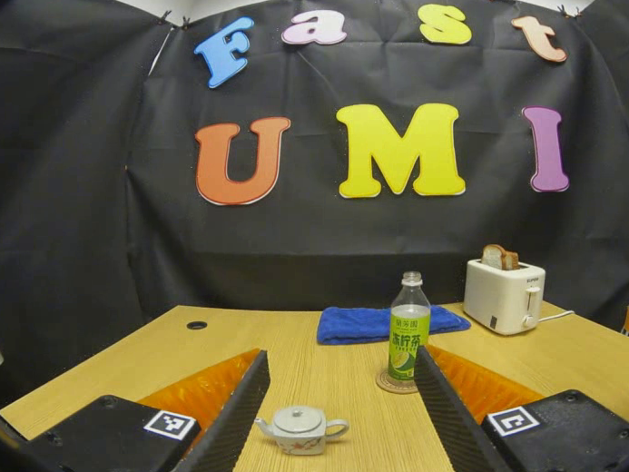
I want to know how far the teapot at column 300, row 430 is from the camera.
226 millimeters.
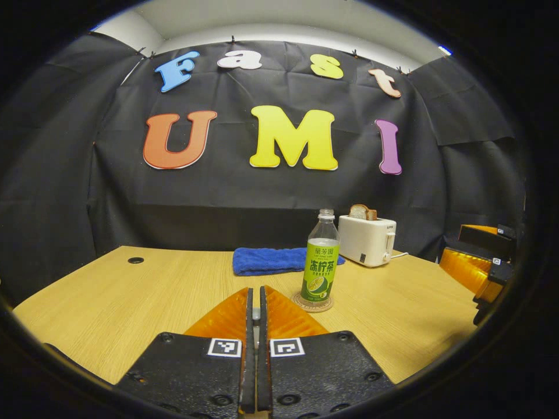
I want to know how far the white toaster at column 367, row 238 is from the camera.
504 millimeters.
